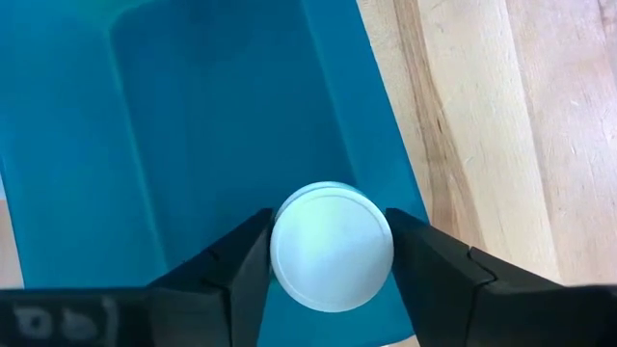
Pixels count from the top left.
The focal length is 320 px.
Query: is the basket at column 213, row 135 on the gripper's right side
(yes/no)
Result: no
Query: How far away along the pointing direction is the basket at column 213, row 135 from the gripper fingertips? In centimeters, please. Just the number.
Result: 6.5
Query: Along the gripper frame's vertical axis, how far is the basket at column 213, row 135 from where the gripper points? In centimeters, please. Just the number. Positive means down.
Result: -1.6
